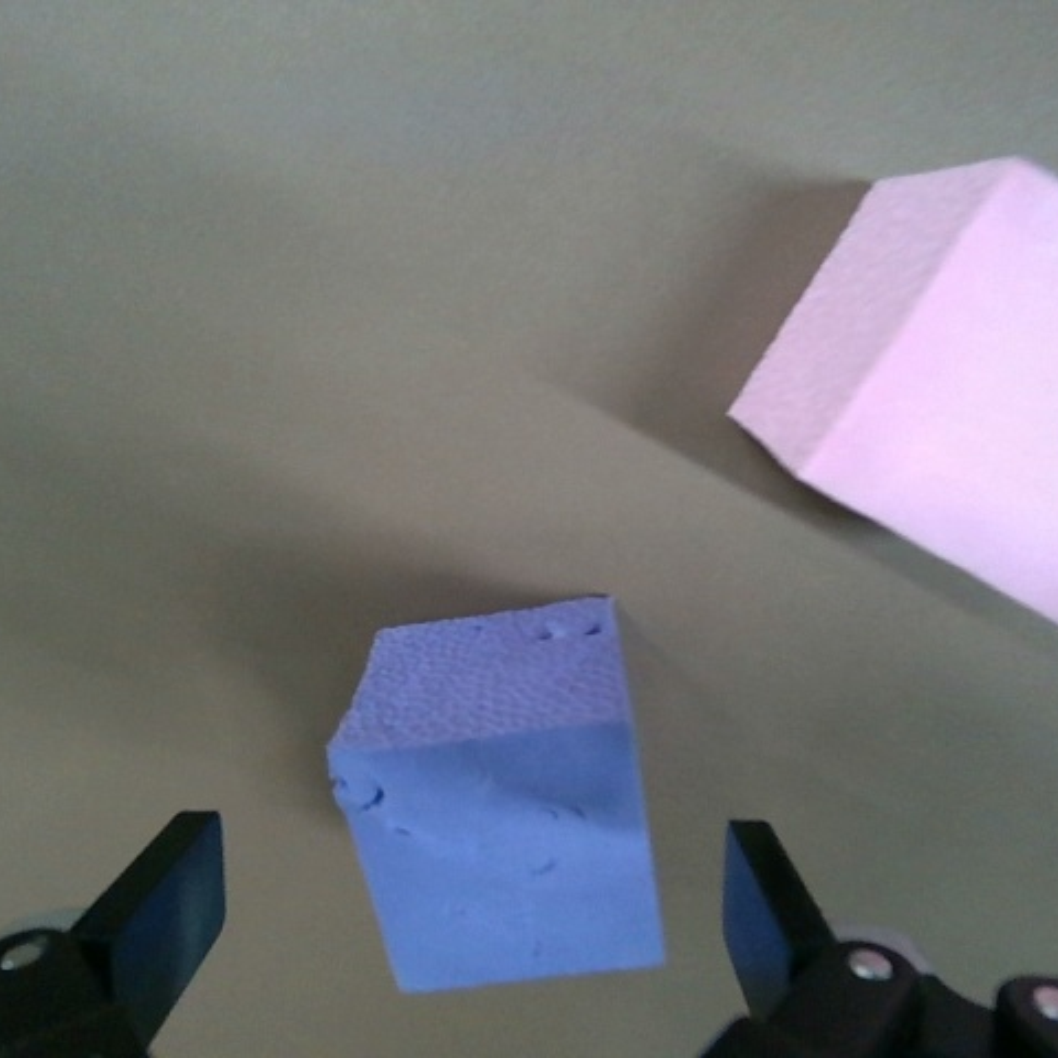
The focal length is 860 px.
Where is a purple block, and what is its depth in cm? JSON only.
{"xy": [481, 754], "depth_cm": 15.4}
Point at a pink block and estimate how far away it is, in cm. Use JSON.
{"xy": [995, 373], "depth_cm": 14.0}
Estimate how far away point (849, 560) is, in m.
0.211
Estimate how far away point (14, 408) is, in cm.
20.4
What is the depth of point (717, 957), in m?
0.251
